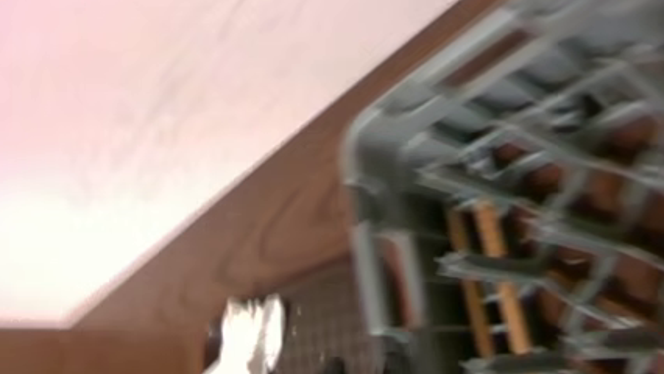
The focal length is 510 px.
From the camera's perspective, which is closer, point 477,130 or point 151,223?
point 477,130

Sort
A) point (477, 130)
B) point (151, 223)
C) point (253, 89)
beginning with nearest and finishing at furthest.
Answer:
point (477, 130), point (253, 89), point (151, 223)

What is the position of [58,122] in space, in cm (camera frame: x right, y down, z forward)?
(-25.6, -6.0, 48.6)

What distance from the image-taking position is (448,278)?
1.058ft

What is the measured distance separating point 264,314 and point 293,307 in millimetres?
32

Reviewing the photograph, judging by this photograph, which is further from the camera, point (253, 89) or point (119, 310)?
point (119, 310)

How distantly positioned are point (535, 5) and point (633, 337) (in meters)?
0.179

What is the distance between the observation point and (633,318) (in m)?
0.258

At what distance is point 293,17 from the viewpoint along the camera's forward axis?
40.5cm

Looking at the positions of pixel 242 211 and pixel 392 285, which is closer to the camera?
pixel 392 285

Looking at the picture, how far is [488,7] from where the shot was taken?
1.257ft

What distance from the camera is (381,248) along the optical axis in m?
0.297

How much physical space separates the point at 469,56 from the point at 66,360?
1138mm

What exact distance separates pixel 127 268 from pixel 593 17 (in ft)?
2.647

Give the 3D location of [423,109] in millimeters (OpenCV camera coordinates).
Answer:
(56, -47, 312)

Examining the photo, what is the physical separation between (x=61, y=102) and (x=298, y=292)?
0.275 metres

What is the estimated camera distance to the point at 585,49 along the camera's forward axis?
0.277 meters

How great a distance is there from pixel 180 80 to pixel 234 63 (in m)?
0.052

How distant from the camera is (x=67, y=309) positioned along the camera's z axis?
104.0 centimetres

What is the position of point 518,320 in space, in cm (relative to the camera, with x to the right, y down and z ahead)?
(11.0, 7.9, 29.1)

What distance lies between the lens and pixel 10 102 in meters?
0.455

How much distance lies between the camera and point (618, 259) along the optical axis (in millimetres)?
271

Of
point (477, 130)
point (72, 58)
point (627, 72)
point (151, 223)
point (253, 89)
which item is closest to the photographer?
point (627, 72)
